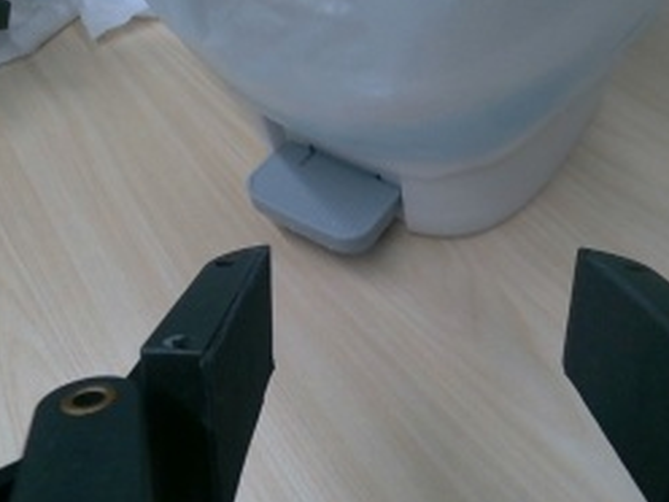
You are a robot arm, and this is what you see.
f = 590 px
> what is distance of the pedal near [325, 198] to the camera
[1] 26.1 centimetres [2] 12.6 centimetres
[1] 26.1 centimetres
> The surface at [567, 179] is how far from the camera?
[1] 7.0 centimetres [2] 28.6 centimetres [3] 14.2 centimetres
[2] 28.6 centimetres
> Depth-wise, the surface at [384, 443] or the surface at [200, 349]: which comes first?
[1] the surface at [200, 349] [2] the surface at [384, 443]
[1] the surface at [200, 349]
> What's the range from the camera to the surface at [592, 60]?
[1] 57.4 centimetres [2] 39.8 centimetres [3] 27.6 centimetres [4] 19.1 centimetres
[4] 19.1 centimetres
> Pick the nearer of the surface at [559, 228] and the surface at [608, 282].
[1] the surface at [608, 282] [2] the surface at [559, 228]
[1] the surface at [608, 282]
